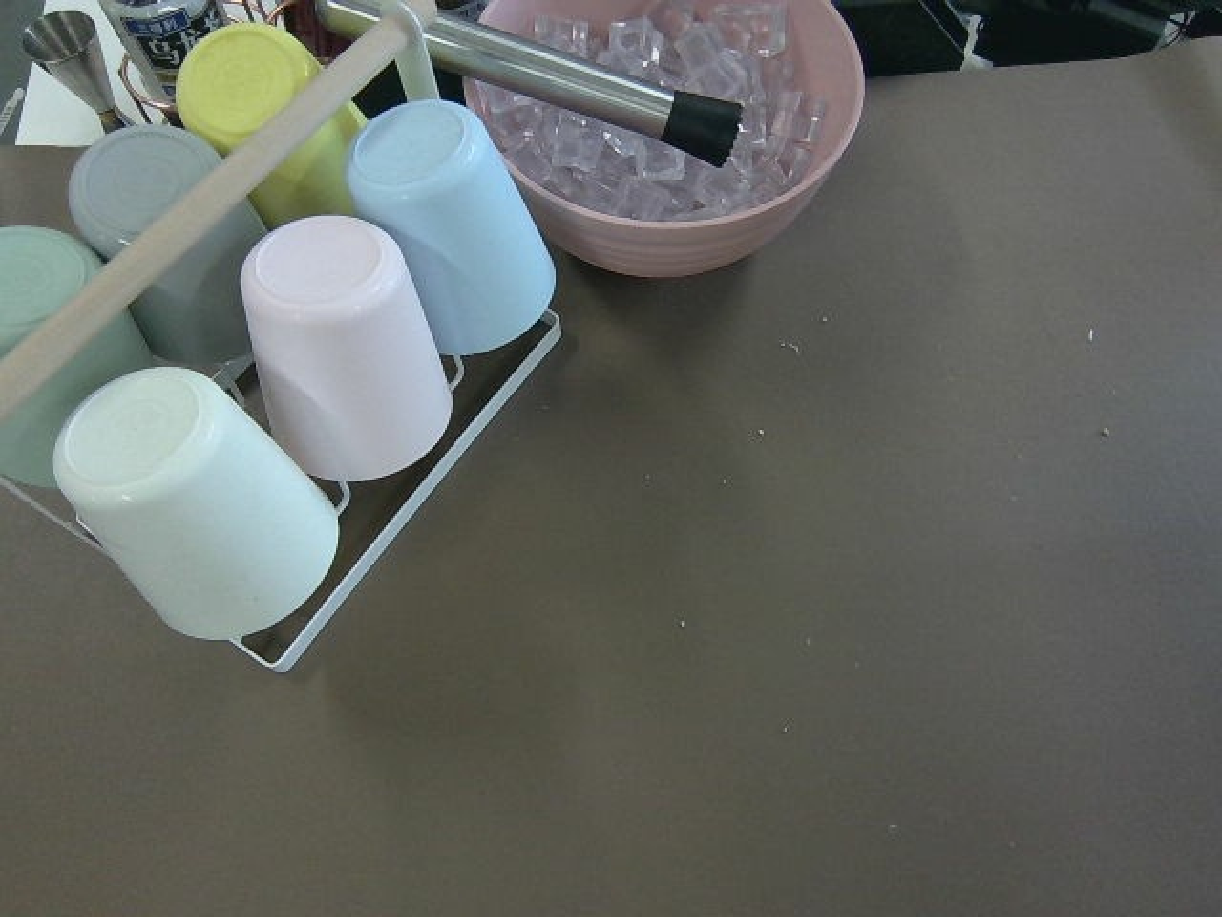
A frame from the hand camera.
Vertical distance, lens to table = 41.9 cm.
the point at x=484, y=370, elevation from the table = 0.0 cm.
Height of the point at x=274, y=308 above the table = 16.7 cm.
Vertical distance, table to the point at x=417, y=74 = 15.2 cm.
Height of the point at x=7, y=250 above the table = 16.4 cm.
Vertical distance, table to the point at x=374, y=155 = 16.5 cm.
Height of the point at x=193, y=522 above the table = 15.0 cm.
